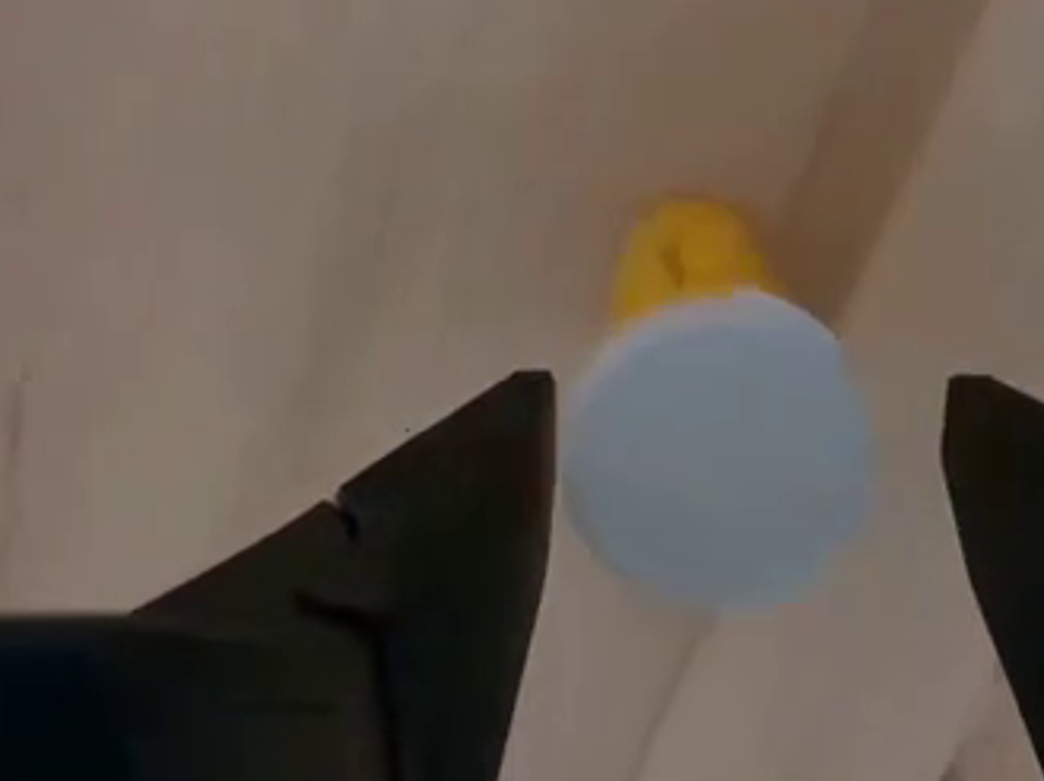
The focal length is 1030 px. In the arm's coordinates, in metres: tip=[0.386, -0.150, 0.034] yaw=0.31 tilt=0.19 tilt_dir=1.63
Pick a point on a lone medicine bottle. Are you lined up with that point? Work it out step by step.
Lone medicine bottle: at (718, 433)
Where the gripper would land: (765, 430)
Gap right in the picture ≈ -0.007 m
Gap up in the picture ≈ 0.008 m
Picture right, in the arm's axes = (cos(yaw), sin(yaw)) = (cos(0.31), sin(0.31)) = (0.952, 0.305)
Picture up, in the arm's axes = (-sin(yaw), cos(yaw)) = (-0.305, 0.952)
Move = gap right × picture right + gap up × picture up = -0.007 × (0.952, 0.305) + 0.008 × (-0.305, 0.952) = (-0.009, 0.005) m
New position = tip + move = (0.386, -0.150) + (-0.009, 0.005) = (0.377, -0.145) m
Distance to move = √((-0.009)² + 0.005²) = 0.010 m
Lined up (within 0.02 m)? 0.010 < 0.02, so yes
